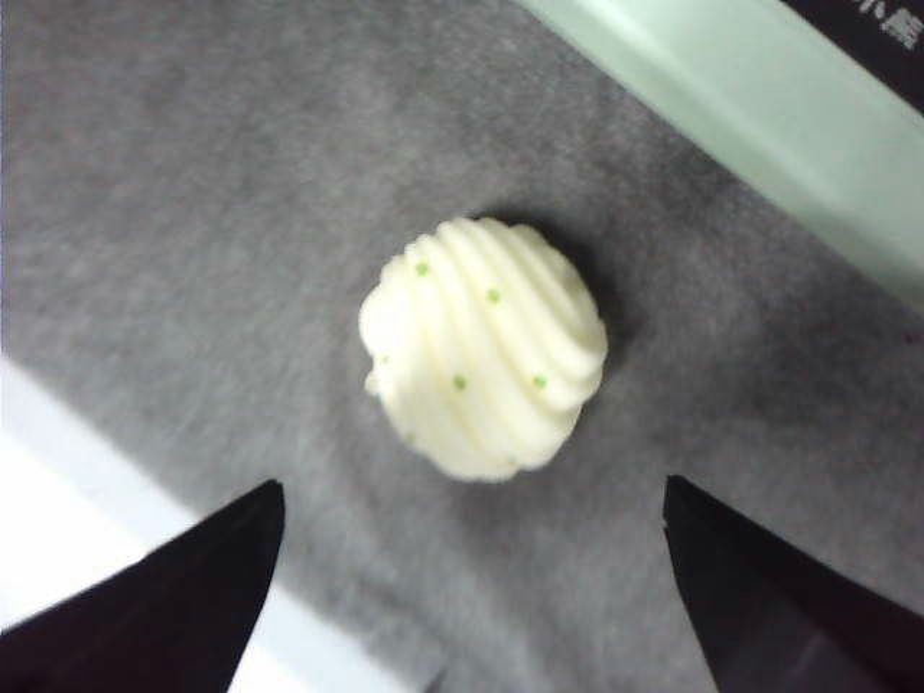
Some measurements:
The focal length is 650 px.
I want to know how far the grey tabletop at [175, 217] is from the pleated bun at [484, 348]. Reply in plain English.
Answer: Straight-line distance, the grey tabletop to the pleated bun: 9.3 centimeters.
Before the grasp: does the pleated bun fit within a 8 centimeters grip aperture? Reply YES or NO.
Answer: YES.
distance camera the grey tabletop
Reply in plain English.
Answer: The distance from the camera to the grey tabletop is 16.8 centimeters.
